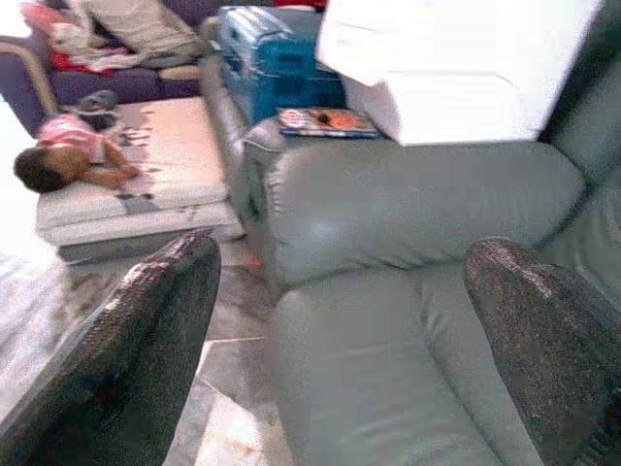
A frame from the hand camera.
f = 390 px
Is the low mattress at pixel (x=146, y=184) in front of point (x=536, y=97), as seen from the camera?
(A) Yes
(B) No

B

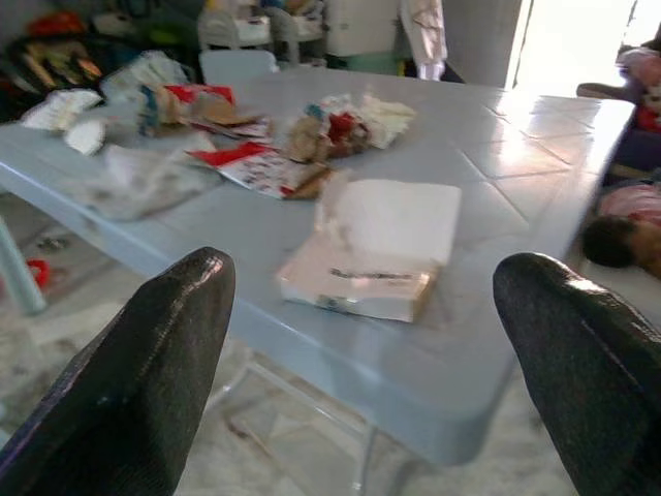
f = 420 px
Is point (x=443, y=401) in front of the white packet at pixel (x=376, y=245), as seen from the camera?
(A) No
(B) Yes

B

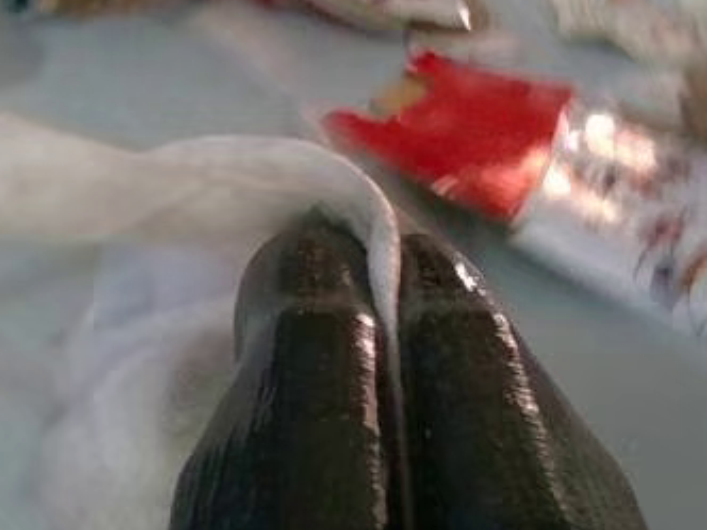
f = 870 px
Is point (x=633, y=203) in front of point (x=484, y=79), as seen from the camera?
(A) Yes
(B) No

A

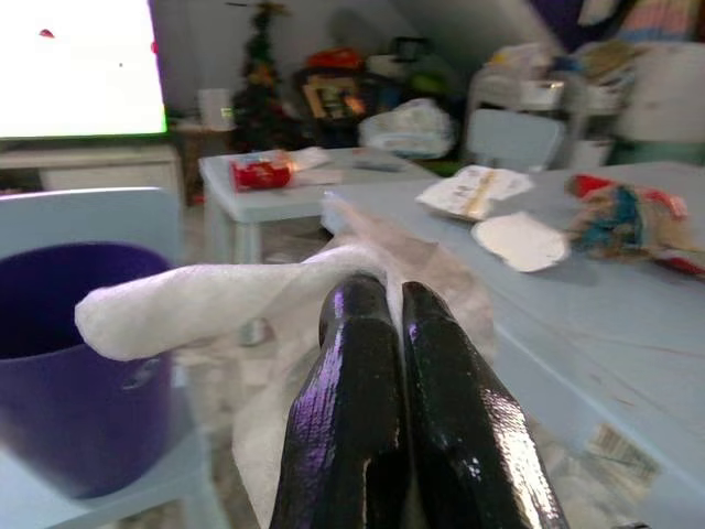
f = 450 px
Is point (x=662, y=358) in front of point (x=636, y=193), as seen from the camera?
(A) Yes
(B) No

A

